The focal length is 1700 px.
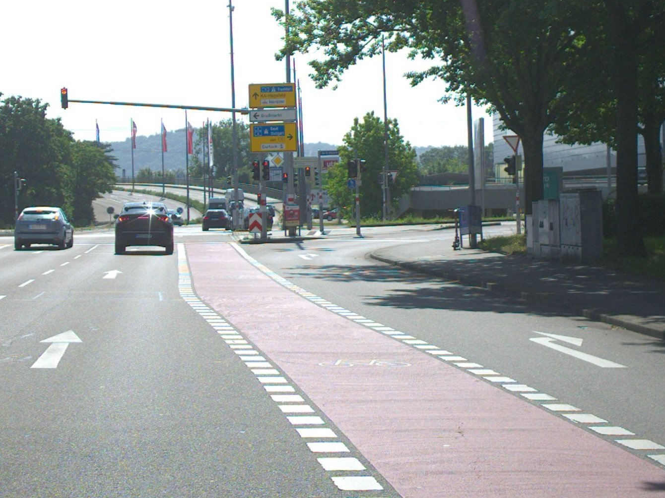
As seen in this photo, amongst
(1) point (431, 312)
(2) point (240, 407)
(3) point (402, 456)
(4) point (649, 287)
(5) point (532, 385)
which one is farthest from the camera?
(4) point (649, 287)

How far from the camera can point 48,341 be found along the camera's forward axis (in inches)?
739

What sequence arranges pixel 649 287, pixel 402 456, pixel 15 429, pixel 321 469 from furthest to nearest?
pixel 649 287
pixel 15 429
pixel 402 456
pixel 321 469

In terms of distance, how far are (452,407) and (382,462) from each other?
2.79 metres

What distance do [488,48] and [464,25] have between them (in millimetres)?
4460

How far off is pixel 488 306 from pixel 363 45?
24.7 meters

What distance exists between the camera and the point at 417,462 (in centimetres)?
1025

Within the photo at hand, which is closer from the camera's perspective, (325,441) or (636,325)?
(325,441)

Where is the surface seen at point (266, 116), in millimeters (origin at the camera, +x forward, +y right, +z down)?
(69898, -2705, -5434)

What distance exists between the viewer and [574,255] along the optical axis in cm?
3960

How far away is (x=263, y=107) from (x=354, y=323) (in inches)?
1891

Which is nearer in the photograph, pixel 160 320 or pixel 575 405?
pixel 575 405

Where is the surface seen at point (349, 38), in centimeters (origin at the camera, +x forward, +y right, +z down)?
(4895, 48, -603)

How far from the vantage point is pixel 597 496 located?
912 cm

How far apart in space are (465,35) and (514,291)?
11.3 m

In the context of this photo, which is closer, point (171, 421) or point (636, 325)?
point (171, 421)

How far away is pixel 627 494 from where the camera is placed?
9210 millimetres

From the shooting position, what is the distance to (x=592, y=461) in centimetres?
1037

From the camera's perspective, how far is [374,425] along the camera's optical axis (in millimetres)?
11934

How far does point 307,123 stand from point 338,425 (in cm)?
5823

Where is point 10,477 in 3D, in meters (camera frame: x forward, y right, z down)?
(9.68, -1.84, 1.30)

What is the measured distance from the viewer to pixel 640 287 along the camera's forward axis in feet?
94.1

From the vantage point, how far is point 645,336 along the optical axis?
20.4 meters
